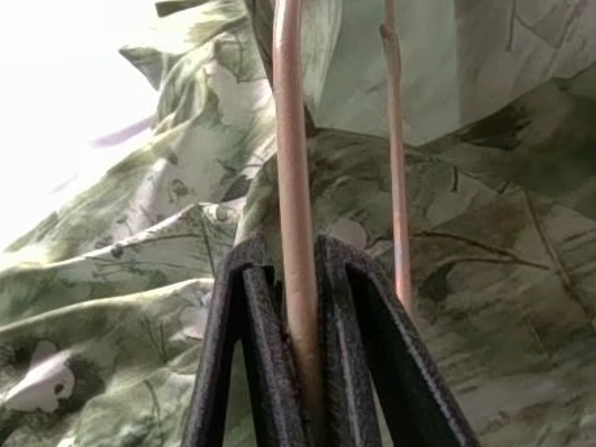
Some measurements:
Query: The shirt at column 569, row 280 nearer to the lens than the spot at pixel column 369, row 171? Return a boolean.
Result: True
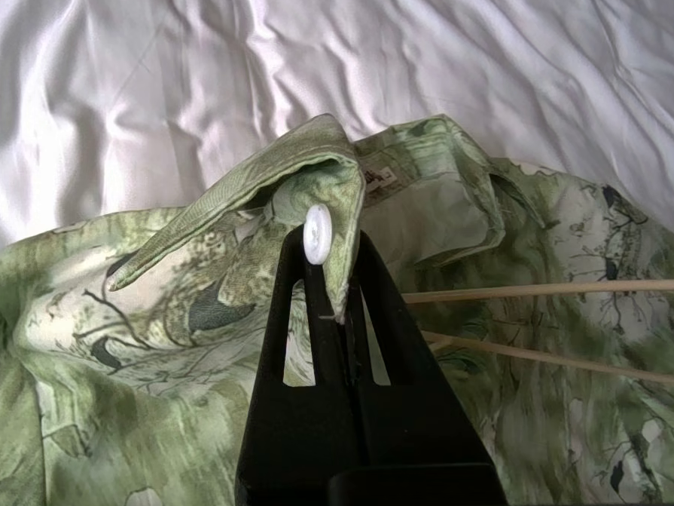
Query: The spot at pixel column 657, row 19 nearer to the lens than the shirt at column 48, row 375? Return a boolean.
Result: False
